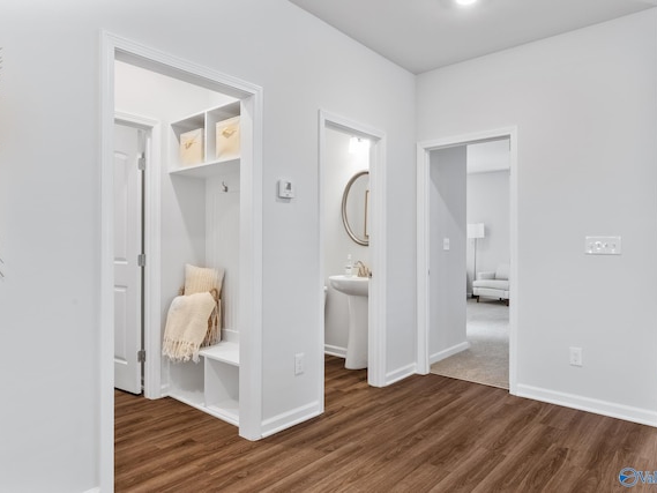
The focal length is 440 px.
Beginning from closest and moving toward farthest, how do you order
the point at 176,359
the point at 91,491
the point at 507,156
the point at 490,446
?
1. the point at 91,491
2. the point at 490,446
3. the point at 176,359
4. the point at 507,156

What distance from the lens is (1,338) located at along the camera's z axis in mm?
1648

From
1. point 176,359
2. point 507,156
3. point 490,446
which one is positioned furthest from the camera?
point 507,156

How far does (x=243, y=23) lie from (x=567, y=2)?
206 centimetres

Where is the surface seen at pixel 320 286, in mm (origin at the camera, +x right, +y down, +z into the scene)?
(-56, 276, 3029)

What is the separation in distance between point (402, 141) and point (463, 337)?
2.30 m

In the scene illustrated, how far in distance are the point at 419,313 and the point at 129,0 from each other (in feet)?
10.4

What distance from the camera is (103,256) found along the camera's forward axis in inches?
75.6

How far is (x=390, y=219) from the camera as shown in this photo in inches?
146

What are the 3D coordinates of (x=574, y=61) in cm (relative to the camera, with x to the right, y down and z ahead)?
(176, -133, 322)

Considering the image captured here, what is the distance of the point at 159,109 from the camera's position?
3.32 metres

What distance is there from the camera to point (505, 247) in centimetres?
897

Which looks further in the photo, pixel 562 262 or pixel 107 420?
pixel 562 262

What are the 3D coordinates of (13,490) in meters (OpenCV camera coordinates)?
(-1.20, 0.93, 1.67)

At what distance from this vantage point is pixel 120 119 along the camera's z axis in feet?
10.2

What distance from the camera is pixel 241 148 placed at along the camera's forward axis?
2668 mm

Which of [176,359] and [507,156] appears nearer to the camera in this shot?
[176,359]

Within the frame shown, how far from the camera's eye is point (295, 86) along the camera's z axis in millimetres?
2885

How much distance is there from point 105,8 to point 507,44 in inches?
112

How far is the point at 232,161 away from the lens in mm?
2976

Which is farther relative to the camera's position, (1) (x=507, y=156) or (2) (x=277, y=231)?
(1) (x=507, y=156)

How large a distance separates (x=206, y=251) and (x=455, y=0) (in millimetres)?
2532

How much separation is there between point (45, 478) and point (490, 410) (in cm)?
266
